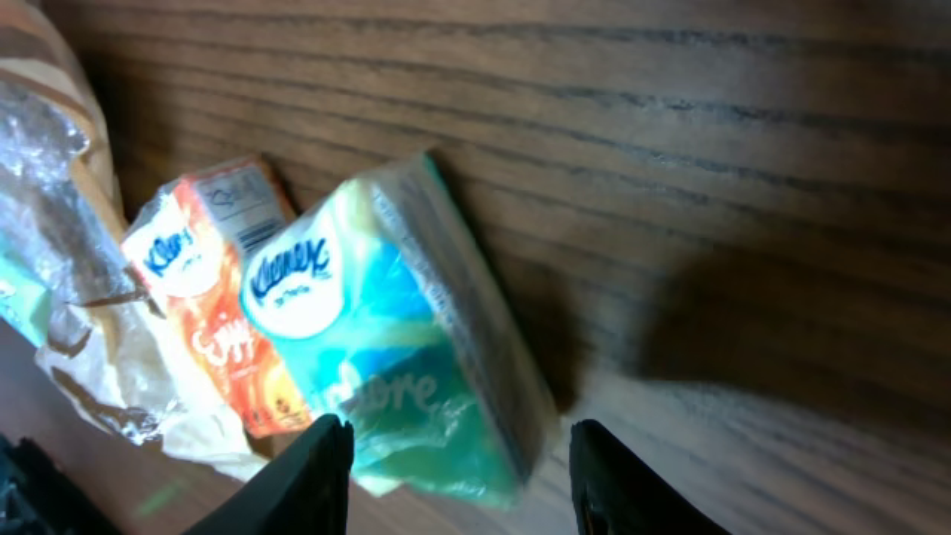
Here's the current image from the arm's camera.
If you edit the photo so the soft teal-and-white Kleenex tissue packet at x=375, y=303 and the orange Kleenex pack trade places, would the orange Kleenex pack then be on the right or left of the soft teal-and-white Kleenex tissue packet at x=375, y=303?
right
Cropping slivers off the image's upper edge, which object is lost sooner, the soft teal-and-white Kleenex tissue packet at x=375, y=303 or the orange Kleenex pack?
the orange Kleenex pack
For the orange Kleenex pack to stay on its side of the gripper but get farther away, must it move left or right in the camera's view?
left
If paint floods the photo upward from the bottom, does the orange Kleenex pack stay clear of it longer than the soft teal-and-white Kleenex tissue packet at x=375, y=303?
yes
